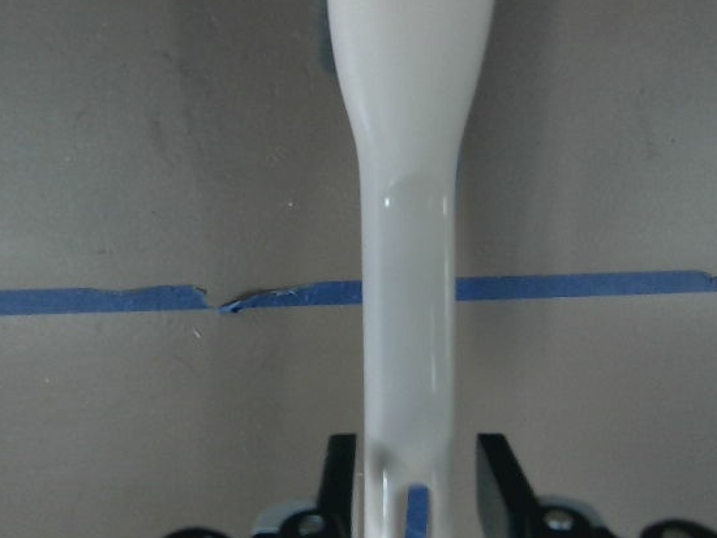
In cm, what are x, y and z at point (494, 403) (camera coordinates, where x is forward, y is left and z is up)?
(24.9, -5.6, -5.5)

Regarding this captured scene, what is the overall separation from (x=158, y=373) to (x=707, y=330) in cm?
21.7

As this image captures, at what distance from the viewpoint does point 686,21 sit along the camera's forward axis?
183mm

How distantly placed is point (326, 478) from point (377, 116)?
0.08 metres

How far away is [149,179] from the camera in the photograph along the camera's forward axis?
19.6 centimetres

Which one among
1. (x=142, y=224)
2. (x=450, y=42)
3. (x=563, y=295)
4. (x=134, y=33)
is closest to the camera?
(x=450, y=42)

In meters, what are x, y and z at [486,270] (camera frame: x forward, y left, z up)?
(0.219, -0.047, 0.000)

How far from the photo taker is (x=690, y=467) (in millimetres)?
276

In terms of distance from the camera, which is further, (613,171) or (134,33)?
(613,171)

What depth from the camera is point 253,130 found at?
0.19 m

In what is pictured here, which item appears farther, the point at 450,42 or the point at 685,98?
the point at 685,98

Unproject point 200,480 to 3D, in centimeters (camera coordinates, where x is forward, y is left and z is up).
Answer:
(25.7, 6.6, -8.8)

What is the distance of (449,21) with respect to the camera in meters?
0.13

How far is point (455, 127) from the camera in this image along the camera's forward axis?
0.14m

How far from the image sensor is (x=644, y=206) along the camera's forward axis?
0.21 meters

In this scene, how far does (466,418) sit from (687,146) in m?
0.13

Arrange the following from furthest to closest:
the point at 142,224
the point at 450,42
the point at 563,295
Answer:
the point at 563,295 → the point at 142,224 → the point at 450,42

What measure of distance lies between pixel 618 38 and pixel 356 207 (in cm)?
9.9

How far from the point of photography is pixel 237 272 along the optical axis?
0.700 ft

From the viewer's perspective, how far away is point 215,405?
0.24 metres

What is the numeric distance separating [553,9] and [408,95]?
80mm

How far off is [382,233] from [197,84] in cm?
8.7
